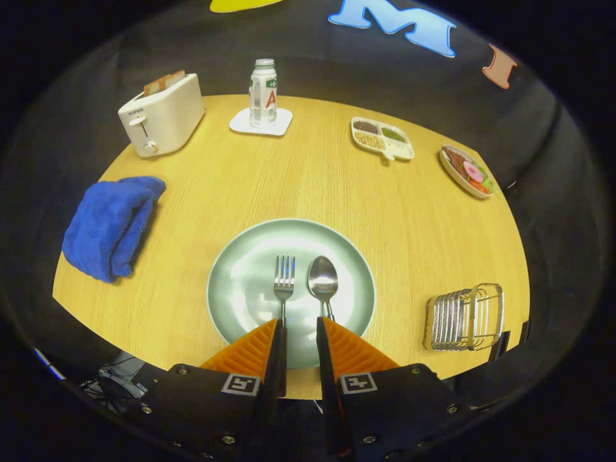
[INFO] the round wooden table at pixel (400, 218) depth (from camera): 319 mm
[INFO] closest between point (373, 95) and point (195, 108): point (195, 108)
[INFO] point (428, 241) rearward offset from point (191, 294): 93 mm
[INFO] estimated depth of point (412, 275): 268 mm
